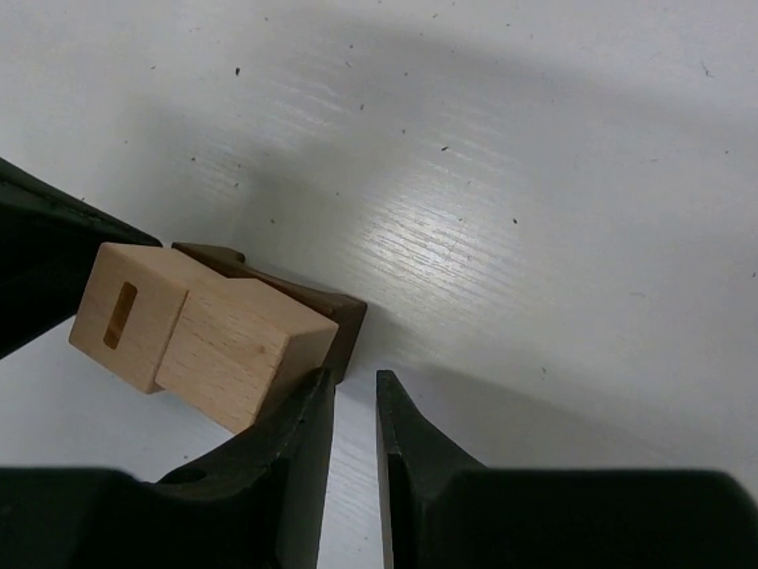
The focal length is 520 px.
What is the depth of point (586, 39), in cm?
14.9
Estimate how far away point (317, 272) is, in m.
0.180
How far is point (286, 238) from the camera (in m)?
0.183
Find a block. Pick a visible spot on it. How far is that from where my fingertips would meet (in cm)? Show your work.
Where the fingertips would meet: at (352, 381), depth ≈ 14.9 cm
Block: at (243, 345), depth ≈ 12.3 cm
Ahead = object depth - fingertip depth = 12.3 - 14.9 = -2.6 cm
Right of the fingertips ≈ -2.5 cm
Down from the fingertips ≈ -1.2 cm
Distance = sqrt(ahead^2 + right^2 + down^2) = sqrt((-2.6)^2 + (-2.5)^2 + (-1.2)^2) = 3.8 cm
